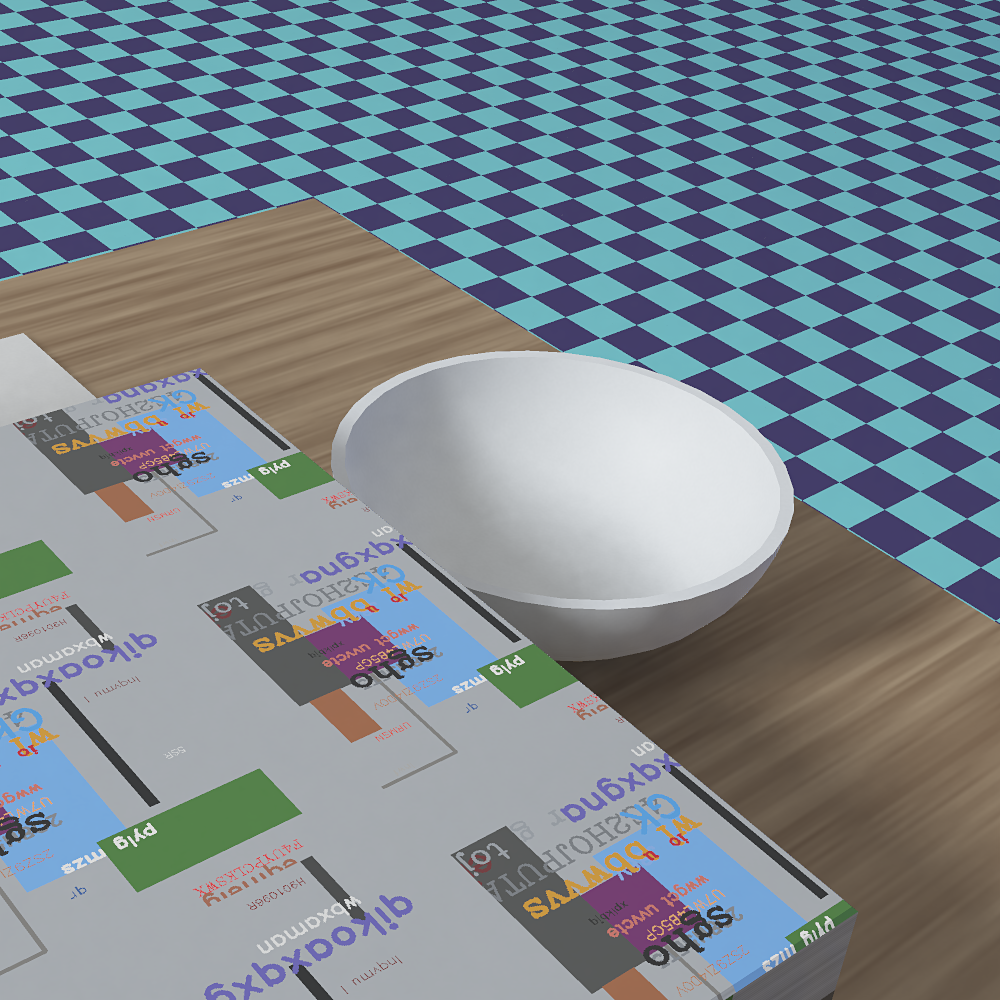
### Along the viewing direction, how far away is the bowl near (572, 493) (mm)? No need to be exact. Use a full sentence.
The bowl near (572, 493) sits 424 millimetres from the camera.

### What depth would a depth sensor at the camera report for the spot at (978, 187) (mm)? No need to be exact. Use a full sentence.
The distance from the camera to the spot at (978, 187) is 2456 millimetres.

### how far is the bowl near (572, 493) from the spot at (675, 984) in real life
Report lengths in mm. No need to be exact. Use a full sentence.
Taking depth into account, the spot at (675, 984) and the bowl near (572, 493) are 195 millimetres apart.

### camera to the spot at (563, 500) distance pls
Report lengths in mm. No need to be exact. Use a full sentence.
In this image, the depth of the spot at (563, 500) is roughly 423 millimetres.

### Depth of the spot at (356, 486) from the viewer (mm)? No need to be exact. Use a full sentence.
The spot at (356, 486) has a depth from the camera of 388 millimetres.

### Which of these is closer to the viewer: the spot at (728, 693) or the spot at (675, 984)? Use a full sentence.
Comparing the spot at (728, 693) with the spot at (675, 984), the nearer to the camera is the spot at (675, 984).

